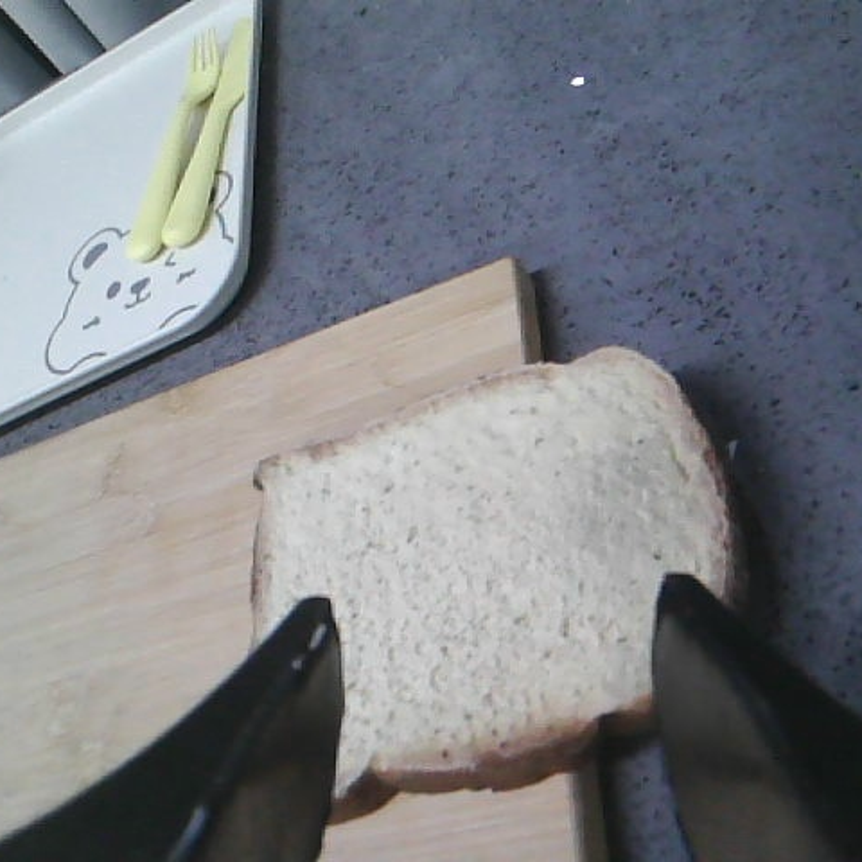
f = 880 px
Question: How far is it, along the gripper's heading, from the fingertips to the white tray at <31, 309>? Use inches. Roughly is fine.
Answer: About 14 inches, forward only.

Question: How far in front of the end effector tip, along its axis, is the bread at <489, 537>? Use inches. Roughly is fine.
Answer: 4 inches or so.

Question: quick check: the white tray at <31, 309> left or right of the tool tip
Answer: Left!

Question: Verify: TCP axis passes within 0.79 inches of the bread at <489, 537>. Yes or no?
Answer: No.

